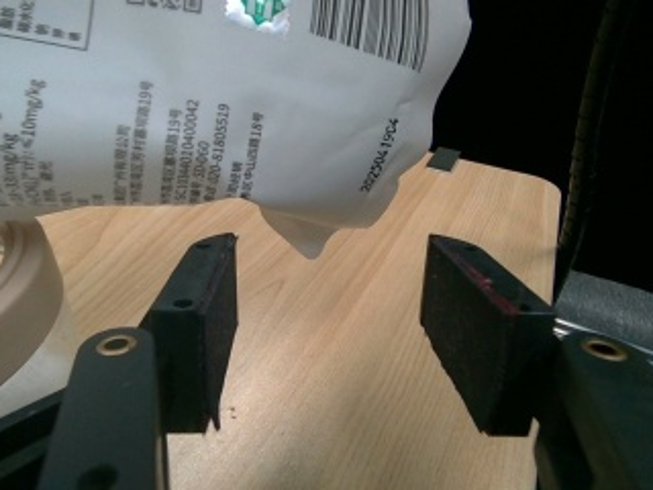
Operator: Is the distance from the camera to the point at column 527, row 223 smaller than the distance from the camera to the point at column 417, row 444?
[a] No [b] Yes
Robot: [a] No
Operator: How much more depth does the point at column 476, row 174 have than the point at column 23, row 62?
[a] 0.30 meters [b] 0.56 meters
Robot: [a] 0.30 meters
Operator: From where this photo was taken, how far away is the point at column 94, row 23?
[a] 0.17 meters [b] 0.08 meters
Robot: [b] 0.08 meters
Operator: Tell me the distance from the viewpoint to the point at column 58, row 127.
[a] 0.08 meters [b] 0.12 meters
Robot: [a] 0.08 meters
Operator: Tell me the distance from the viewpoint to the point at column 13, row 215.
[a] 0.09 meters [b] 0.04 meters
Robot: [a] 0.09 meters
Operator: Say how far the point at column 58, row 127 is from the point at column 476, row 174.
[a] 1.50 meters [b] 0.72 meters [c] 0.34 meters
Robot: [c] 0.34 meters
